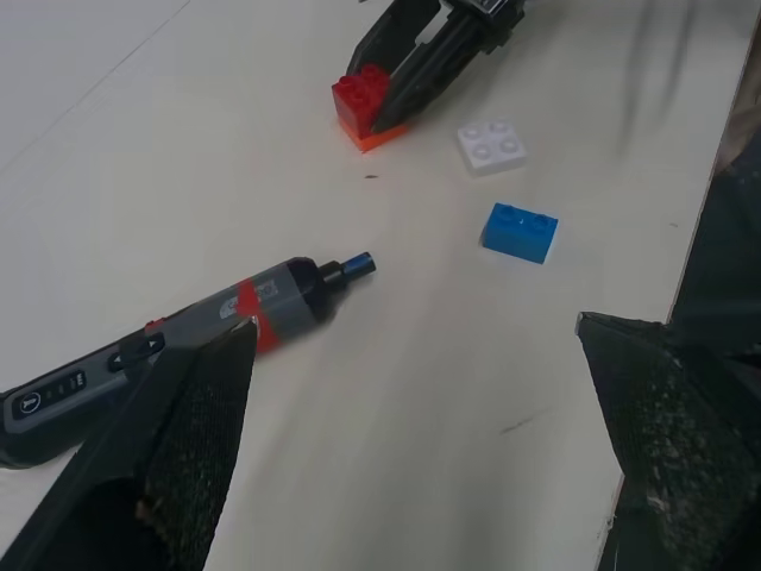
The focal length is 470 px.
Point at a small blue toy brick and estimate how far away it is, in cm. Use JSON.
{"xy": [519, 232], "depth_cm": 22.8}
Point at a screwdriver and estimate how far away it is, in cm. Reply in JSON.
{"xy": [49, 413], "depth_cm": 18.8}
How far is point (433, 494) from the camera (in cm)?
19.2
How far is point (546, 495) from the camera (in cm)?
18.8
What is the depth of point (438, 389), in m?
0.212
